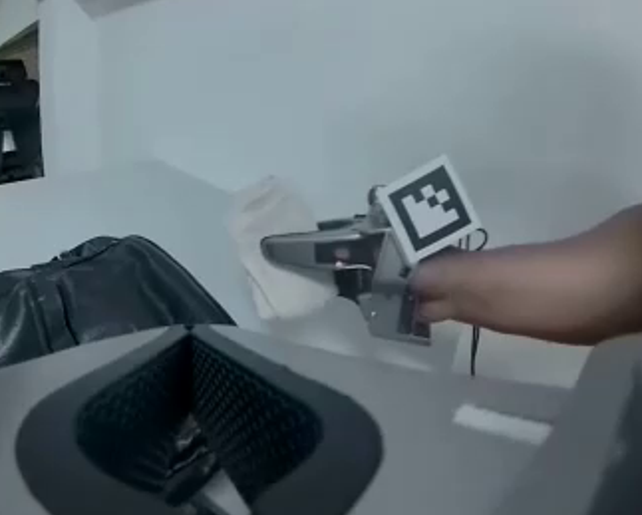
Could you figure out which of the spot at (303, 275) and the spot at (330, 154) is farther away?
The spot at (330, 154).
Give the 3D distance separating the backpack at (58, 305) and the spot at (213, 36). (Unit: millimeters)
784 mm.
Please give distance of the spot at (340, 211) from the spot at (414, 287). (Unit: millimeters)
437 mm.
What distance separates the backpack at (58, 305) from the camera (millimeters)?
231 mm.
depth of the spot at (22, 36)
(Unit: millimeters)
1198 mm.
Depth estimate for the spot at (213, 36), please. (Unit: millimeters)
645 mm.
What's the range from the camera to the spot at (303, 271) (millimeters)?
321 mm.
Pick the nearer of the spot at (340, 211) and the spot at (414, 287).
The spot at (414, 287).
